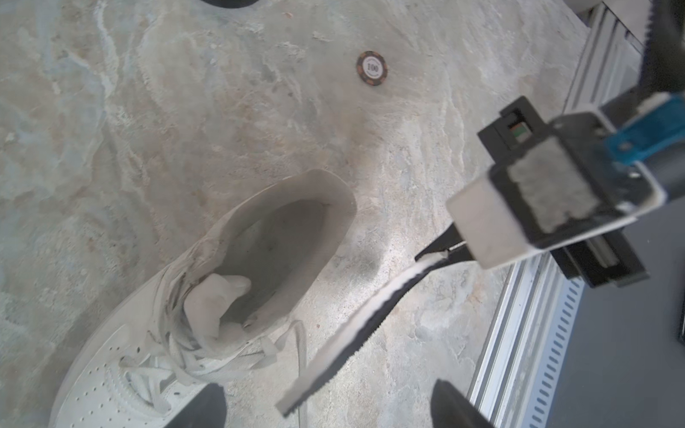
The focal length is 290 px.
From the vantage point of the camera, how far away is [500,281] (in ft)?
1.294

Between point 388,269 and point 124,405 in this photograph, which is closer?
point 124,405

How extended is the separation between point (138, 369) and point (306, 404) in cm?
16.6

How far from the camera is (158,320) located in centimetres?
16.8

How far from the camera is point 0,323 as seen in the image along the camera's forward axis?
0.681 ft

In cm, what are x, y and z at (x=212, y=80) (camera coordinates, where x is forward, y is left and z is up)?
(29.2, 13.3, 12.6)

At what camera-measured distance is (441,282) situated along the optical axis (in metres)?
0.360

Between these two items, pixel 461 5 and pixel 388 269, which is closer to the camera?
pixel 388 269

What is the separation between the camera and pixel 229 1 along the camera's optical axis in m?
0.303

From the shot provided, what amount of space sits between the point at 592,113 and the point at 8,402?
398 millimetres

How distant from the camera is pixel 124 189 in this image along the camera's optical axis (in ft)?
0.821

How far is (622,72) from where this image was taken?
553 millimetres

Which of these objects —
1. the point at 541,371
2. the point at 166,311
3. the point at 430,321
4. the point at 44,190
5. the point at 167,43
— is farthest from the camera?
the point at 541,371

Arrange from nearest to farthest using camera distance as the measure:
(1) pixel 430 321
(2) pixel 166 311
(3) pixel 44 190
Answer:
(2) pixel 166 311 → (3) pixel 44 190 → (1) pixel 430 321

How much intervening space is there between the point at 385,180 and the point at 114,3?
0.313 meters

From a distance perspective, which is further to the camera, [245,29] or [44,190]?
[245,29]

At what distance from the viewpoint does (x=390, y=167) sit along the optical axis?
355mm

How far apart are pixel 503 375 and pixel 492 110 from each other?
1.117 ft

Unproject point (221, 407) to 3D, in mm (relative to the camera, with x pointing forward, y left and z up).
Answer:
(83, 37, -55)

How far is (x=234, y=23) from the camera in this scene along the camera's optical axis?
308 mm

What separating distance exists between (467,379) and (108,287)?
1.317ft

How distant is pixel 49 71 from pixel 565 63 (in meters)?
0.681

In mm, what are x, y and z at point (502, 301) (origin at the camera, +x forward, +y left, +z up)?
(389, -214, -112)
